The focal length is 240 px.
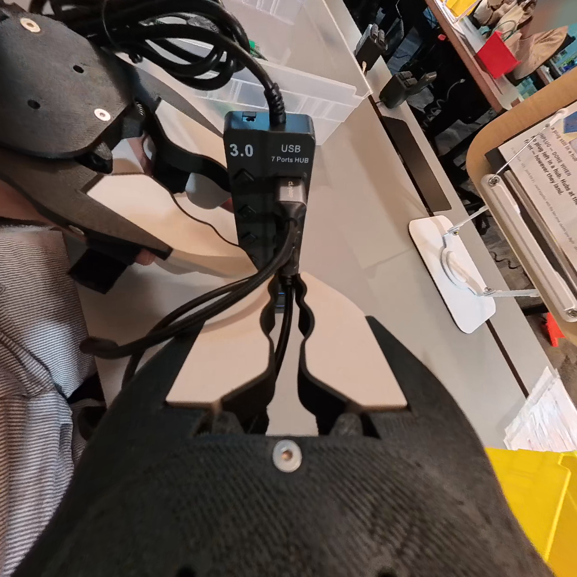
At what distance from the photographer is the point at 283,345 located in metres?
0.136

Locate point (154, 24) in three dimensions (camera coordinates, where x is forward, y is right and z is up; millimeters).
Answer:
(111, -61, 120)

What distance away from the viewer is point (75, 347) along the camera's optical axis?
272 millimetres

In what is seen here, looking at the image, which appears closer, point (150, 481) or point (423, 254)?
point (150, 481)

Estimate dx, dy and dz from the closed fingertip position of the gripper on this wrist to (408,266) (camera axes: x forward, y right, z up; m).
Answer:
(0.267, 0.205, 0.030)

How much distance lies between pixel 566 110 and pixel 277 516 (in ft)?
1.561

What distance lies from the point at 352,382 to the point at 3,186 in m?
0.168

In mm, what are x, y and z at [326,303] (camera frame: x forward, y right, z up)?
(104, 16, -6)

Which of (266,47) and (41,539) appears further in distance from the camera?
(266,47)

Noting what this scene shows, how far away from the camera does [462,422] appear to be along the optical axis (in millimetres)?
61

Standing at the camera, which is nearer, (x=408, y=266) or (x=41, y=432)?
(x=41, y=432)

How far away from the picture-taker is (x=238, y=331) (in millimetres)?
87

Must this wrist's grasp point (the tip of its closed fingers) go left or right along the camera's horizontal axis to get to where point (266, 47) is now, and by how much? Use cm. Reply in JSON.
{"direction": "left", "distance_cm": 3.7}

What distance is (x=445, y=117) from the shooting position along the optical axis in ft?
5.716

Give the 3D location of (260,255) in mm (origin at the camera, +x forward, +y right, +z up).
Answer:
(160, -19, 22)

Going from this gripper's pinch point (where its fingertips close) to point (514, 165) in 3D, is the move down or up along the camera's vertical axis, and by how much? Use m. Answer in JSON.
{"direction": "up", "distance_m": 0.151}

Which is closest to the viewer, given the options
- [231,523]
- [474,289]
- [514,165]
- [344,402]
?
[231,523]

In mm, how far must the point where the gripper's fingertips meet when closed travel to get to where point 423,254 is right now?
383

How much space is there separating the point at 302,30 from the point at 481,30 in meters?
2.429

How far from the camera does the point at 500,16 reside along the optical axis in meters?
1.675

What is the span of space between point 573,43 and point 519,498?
584.5 cm

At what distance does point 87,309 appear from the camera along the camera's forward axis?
193 mm

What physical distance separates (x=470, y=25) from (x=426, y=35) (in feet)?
1.532

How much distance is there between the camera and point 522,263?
0.329 metres

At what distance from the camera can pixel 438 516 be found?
0.141ft

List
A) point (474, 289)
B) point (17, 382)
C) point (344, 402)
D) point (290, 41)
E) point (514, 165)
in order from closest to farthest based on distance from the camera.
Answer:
point (344, 402) < point (17, 382) < point (514, 165) < point (290, 41) < point (474, 289)

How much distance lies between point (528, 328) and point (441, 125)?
6.280ft
